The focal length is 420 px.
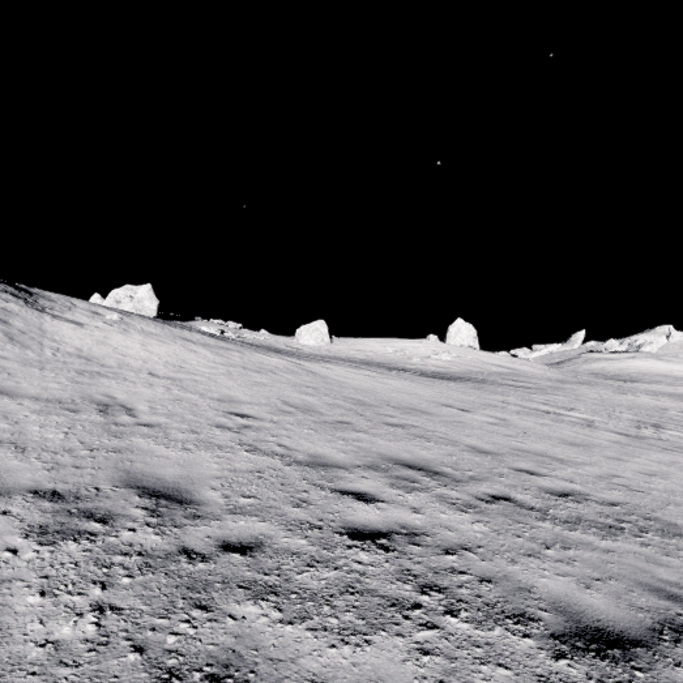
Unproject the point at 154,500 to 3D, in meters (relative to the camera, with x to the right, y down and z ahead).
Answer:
(-1.97, 1.71, 4.61)

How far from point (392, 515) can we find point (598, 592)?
2211 millimetres

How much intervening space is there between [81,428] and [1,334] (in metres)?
6.99

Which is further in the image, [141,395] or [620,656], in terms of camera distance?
[141,395]

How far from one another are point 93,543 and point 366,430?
620cm

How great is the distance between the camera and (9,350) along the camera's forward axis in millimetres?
10694

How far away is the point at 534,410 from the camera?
54.6ft

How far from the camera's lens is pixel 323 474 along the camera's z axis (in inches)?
242

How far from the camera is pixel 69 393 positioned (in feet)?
27.8

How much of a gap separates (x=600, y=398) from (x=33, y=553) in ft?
89.7

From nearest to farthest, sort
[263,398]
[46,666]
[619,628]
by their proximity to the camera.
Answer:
[46,666], [619,628], [263,398]

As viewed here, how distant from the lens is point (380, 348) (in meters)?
38.0

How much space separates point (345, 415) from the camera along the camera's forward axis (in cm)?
1044

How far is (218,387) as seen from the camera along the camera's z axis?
36.9ft

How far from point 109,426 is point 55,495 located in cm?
267

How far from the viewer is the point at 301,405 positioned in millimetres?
10788

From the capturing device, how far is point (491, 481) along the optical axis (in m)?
6.99

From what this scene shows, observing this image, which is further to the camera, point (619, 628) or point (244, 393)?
point (244, 393)

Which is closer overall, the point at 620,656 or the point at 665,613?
the point at 620,656

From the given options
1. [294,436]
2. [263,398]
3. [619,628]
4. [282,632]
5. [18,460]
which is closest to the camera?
[282,632]

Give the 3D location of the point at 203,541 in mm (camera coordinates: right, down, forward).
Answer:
(-1254, 1843, 3939)

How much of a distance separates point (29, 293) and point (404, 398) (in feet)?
51.6

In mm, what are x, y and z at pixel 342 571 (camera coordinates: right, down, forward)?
(25, 2058, 3752)
